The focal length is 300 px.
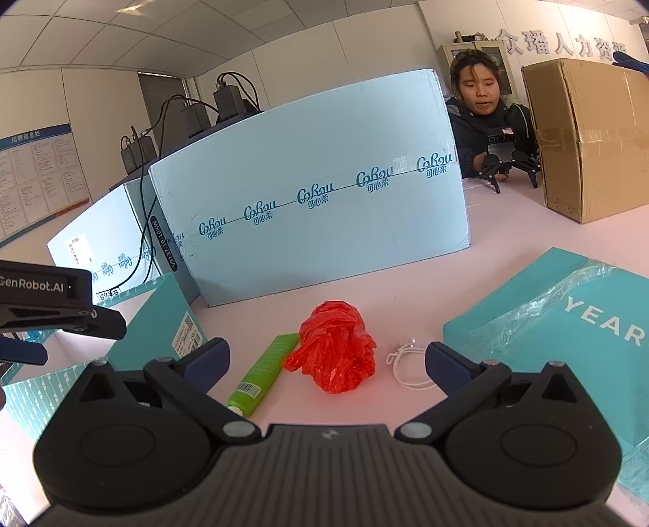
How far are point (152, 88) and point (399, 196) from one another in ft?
12.23

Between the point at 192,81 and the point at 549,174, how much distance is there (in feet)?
14.81

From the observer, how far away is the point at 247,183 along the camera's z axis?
403 mm

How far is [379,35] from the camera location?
290.9 cm

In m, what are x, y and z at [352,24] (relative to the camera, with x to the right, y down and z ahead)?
(0.312, -3.109, 2.891)

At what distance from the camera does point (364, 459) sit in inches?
1.85

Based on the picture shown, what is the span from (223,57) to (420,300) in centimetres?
425.5

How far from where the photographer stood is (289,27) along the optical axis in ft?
9.33

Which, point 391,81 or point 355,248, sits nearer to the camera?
point 391,81

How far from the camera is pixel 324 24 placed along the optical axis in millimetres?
2939

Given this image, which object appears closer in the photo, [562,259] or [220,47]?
[562,259]

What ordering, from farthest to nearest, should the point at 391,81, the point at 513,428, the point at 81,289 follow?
the point at 391,81
the point at 81,289
the point at 513,428

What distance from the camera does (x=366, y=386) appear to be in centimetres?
24.7

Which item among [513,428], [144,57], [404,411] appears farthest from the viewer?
[144,57]

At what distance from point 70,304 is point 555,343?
289mm

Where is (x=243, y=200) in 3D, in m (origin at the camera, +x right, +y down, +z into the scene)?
(-0.120, -0.099, 0.413)

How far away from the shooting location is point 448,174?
37.1 centimetres

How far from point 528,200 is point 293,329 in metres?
0.54

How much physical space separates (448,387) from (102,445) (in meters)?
0.11

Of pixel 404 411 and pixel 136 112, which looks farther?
pixel 136 112

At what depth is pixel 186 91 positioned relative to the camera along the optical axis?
3.33 meters

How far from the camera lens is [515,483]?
0.114 ft

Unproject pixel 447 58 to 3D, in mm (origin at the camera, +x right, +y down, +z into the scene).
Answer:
(1367, -2404, 2623)
